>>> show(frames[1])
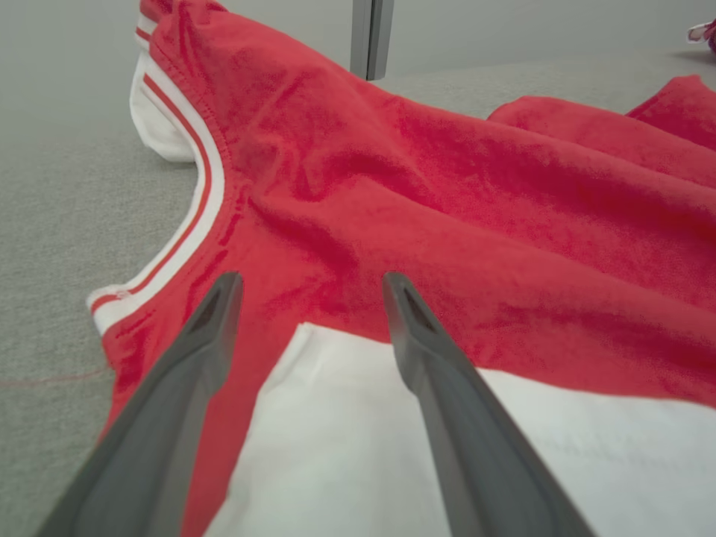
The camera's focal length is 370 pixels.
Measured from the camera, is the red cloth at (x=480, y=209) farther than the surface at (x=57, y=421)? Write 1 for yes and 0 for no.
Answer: 1
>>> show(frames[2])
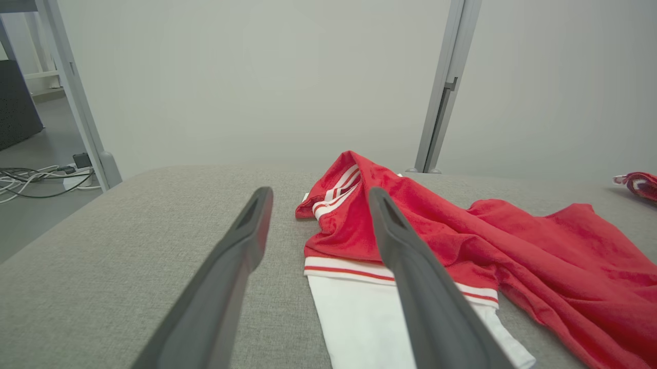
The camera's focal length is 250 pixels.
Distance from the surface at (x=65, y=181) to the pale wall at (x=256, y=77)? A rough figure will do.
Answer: 108 cm
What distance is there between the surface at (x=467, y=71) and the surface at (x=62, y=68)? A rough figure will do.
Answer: 115 cm
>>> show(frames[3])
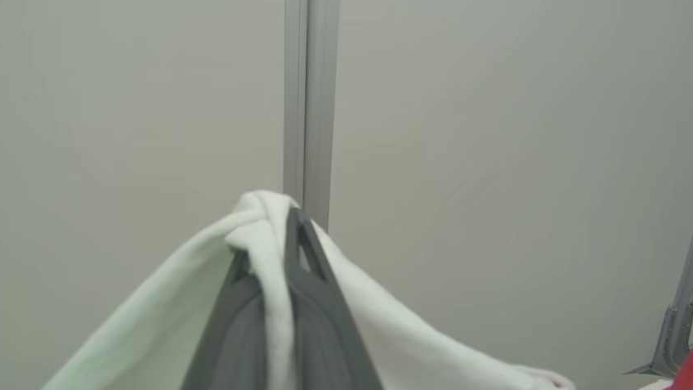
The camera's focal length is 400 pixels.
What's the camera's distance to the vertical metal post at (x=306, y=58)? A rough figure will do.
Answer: 47 cm
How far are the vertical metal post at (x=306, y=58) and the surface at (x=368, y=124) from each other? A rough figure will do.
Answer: 11 cm
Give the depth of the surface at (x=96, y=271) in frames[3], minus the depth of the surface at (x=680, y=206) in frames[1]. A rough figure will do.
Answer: 28 cm
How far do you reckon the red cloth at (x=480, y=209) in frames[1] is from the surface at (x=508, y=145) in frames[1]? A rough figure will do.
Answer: 3 cm
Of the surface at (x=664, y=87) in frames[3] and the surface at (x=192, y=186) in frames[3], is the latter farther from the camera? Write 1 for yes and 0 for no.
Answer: 0
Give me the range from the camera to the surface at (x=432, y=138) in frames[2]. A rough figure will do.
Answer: 74 cm
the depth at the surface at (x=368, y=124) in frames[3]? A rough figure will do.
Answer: 50 cm
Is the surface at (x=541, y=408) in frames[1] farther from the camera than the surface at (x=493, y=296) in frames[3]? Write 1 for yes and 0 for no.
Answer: 0
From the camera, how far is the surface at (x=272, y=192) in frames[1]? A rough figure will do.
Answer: 17 cm
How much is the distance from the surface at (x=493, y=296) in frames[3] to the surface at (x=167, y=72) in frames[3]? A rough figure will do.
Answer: 57 cm
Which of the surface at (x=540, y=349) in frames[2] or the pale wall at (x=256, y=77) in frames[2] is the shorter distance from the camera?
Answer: The surface at (x=540, y=349) in frames[2]
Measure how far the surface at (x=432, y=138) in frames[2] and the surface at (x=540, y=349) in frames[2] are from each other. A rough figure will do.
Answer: 63 cm
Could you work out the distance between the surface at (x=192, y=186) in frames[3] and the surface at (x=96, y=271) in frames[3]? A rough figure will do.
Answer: 15 cm
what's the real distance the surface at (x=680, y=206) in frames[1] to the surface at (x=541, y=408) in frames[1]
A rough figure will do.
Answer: 10 cm
